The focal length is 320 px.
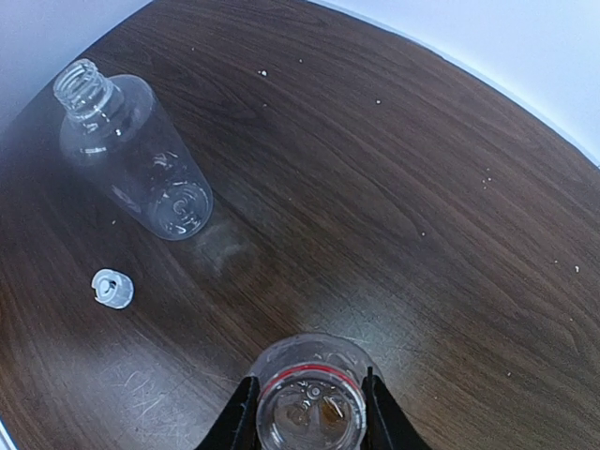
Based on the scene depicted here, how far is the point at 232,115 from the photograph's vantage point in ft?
1.06

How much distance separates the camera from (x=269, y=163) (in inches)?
11.74

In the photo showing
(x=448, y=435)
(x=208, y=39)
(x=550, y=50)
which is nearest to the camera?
(x=448, y=435)

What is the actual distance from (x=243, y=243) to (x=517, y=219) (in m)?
0.26

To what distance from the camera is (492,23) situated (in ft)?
0.94

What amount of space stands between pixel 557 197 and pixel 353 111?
248 millimetres

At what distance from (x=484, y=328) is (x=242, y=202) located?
0.790 feet

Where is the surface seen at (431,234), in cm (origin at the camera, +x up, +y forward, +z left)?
(-1.0, 26.5, -11.2)

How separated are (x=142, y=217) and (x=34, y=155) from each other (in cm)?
28.8

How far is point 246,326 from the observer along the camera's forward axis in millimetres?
242

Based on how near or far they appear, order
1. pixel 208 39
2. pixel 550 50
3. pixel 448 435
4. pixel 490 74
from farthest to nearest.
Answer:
1. pixel 208 39
2. pixel 490 74
3. pixel 550 50
4. pixel 448 435

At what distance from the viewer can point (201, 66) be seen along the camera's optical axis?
362 mm

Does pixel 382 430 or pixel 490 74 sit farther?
pixel 490 74

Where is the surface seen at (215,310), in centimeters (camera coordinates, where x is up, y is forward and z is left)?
(-7.2, 24.7, 7.3)

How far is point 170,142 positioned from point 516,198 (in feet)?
1.04

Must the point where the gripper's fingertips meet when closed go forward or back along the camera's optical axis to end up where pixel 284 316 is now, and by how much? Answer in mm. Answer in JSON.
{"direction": "forward", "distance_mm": 153}

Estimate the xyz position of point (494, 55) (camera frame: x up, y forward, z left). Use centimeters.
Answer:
(21.5, 32.0, -24.4)

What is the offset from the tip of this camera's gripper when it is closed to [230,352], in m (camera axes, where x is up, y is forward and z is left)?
(-0.048, 0.142, 0.061)

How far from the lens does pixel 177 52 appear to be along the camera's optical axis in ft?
1.24

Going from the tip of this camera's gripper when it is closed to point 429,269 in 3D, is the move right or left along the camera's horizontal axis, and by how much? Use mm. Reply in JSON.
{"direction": "right", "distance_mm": 104}

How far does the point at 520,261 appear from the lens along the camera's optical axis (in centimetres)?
25.1

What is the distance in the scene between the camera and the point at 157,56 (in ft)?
1.25

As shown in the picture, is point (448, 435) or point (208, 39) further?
point (208, 39)

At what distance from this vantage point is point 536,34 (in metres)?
0.26

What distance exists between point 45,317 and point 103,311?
0.276 feet

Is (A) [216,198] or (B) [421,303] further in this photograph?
(A) [216,198]

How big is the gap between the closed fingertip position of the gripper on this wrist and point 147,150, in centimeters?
15.6
